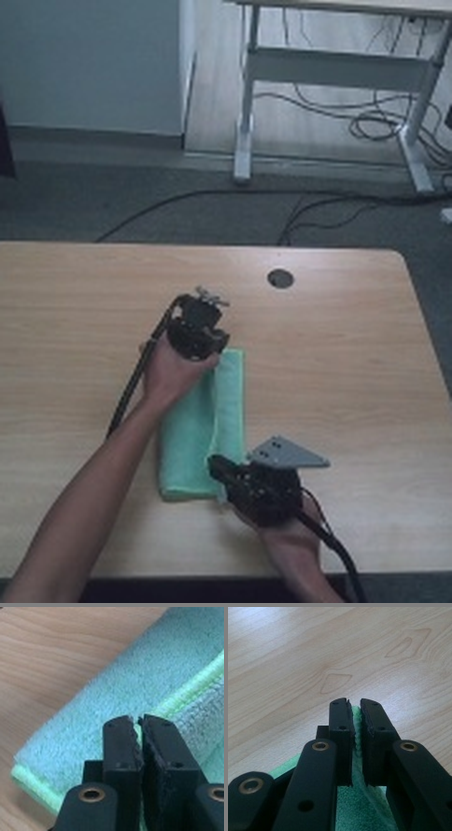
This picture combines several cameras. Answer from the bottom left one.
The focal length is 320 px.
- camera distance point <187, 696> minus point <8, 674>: -13 centimeters
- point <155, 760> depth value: 8 centimeters
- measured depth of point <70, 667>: 24 centimeters
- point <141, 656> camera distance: 18 centimeters
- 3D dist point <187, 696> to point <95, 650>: 14 centimeters
